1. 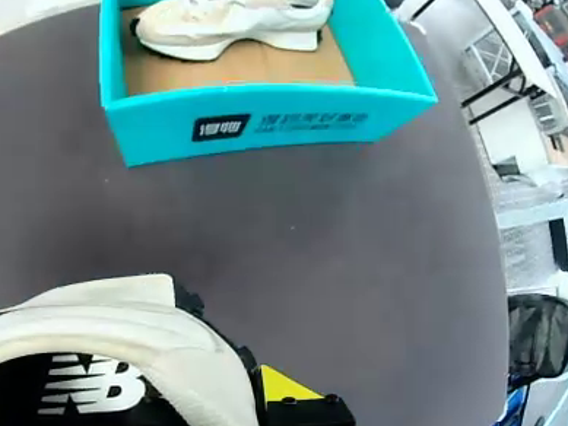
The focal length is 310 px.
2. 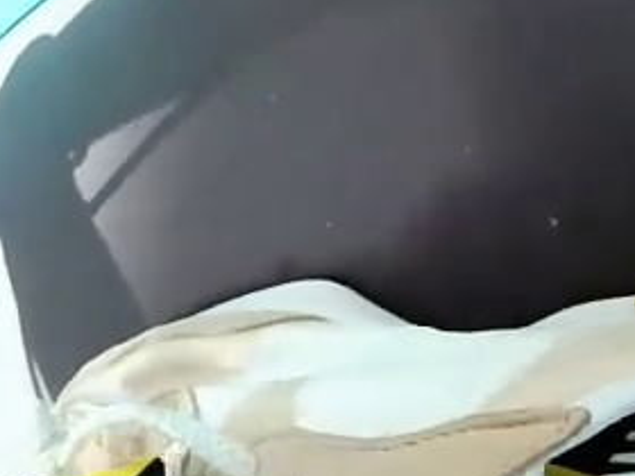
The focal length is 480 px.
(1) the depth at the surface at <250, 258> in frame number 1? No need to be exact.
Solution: From the lens, the surface at <250, 258> in frame number 1 is about 14 inches away.
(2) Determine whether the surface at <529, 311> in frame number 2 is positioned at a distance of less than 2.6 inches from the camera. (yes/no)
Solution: No.
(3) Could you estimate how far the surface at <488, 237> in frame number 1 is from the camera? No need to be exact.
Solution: Relative to the camera, the surface at <488, 237> in frame number 1 sits at a depth of 21 inches.
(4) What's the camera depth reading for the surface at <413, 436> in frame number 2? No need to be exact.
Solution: Seen from the camera, the surface at <413, 436> in frame number 2 lies at a depth of 3 inches.
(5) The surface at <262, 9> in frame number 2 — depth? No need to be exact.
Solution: Looking through the camera, the surface at <262, 9> in frame number 2 is about 8 inches away.
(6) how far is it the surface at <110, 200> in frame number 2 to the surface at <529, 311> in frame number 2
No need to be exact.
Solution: A straight line from the surface at <110, 200> in frame number 2 to the surface at <529, 311> in frame number 2 would be 8 inches long.
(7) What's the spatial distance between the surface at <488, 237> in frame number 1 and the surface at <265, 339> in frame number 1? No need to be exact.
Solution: The Euclidean distance from the surface at <488, 237> in frame number 1 to the surface at <265, 339> in frame number 1 measures 20 inches.
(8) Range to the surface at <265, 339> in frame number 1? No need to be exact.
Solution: The depth of the surface at <265, 339> in frame number 1 is 14 inches.
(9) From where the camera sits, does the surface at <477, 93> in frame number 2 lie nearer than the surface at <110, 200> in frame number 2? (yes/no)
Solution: Yes.
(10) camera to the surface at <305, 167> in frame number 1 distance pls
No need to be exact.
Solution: The z-distance from the camera to the surface at <305, 167> in frame number 1 is 16 inches.
